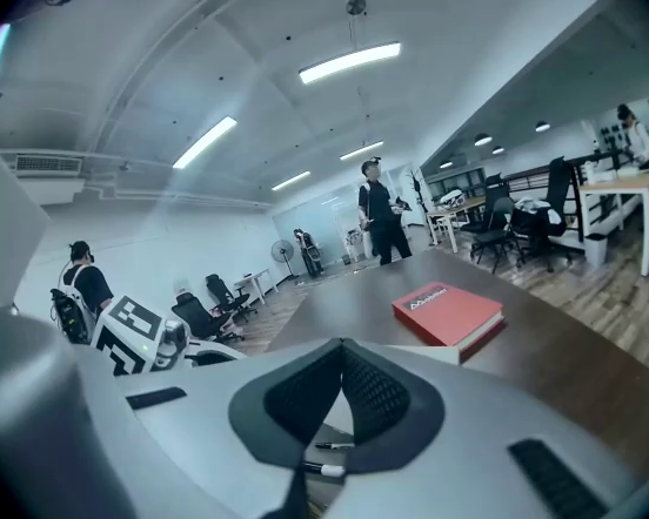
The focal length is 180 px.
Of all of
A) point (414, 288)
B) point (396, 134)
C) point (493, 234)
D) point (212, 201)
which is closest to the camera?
point (414, 288)

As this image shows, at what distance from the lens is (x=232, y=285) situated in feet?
12.434

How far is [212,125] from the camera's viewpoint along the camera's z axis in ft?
7.569

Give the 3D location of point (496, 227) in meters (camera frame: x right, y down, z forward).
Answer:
(2.118, -0.396, 1.590)

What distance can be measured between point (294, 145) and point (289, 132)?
0.544m

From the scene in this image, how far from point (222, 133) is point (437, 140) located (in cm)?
388.4

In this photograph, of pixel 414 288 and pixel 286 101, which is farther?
pixel 286 101

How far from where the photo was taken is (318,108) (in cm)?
284.8

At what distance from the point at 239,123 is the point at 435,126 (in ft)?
12.376

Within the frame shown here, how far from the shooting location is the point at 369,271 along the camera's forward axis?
0.971 meters

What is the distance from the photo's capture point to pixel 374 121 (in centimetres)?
365.7

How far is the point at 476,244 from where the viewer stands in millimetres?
2053

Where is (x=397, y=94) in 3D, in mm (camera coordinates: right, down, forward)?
(1463, -3501, 2691)

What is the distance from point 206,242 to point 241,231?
1.147 m

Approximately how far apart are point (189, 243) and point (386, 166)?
5145 millimetres

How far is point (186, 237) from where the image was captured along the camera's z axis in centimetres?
306.5

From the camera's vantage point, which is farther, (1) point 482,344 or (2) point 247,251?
(2) point 247,251

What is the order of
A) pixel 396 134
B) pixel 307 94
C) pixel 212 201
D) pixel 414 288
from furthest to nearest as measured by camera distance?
1. pixel 396 134
2. pixel 212 201
3. pixel 307 94
4. pixel 414 288

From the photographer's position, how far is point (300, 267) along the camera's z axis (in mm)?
5464

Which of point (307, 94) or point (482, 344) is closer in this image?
point (482, 344)

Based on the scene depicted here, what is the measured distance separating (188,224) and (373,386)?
424.2cm

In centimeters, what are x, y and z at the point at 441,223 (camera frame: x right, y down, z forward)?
(267.7, -82.6, 351.3)

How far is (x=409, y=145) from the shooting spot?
4085 mm
